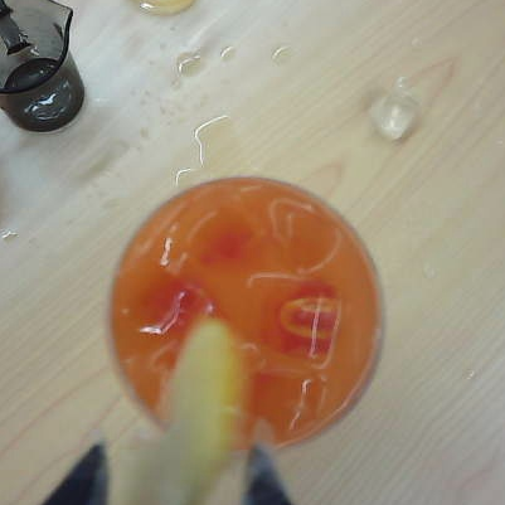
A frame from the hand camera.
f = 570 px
Q1. Estimate depth: the goblet at x=246, y=309. Use millimetres. Number only.
A1. 142

Q2. Relative to the hand, does the goblet at x=246, y=309 fall on the left or right?
A2. right

